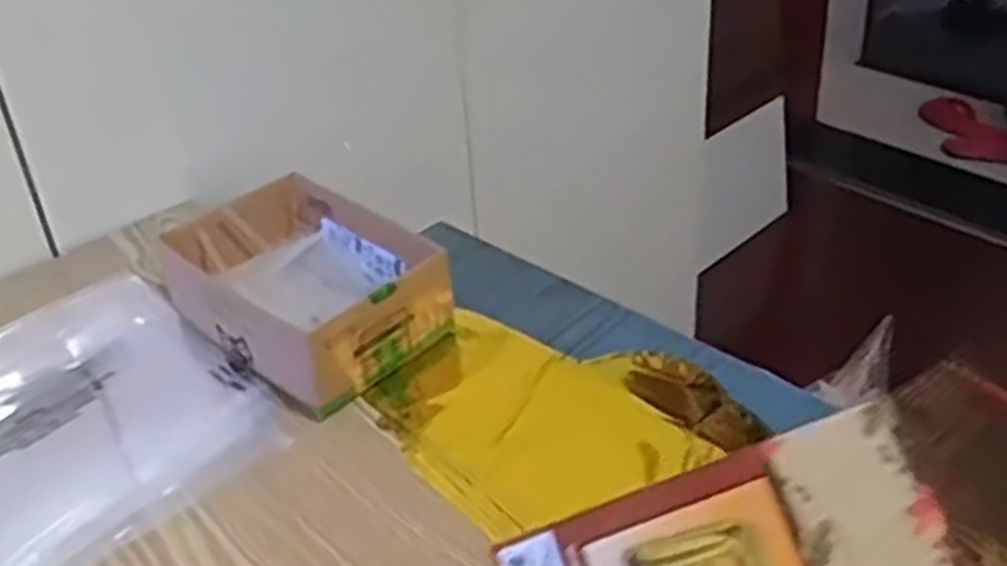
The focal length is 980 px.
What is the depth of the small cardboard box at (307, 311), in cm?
69.2
